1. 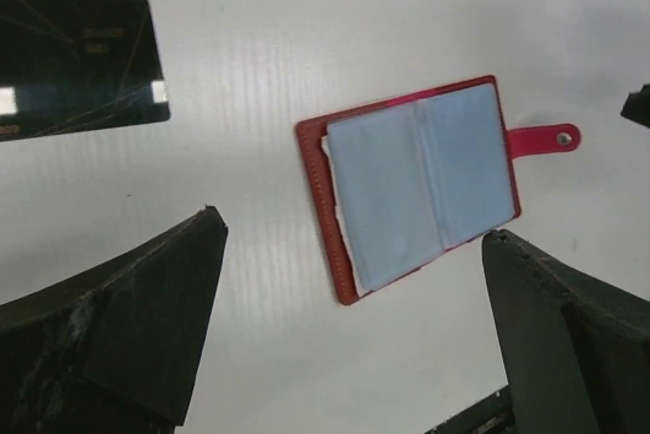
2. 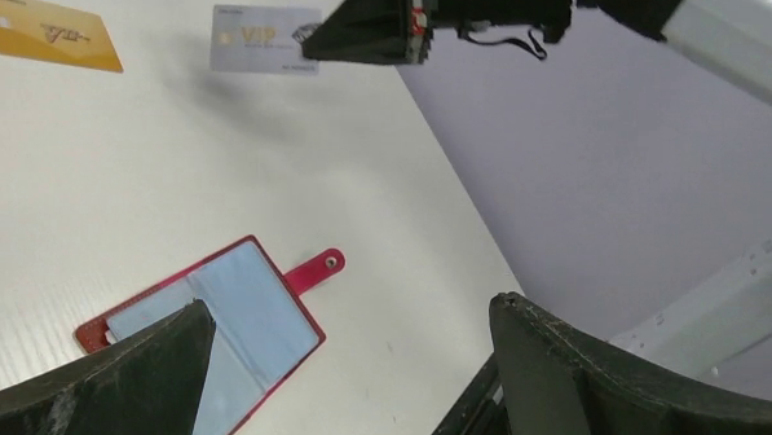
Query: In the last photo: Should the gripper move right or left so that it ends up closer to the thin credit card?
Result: left
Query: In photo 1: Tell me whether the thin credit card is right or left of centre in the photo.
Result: left
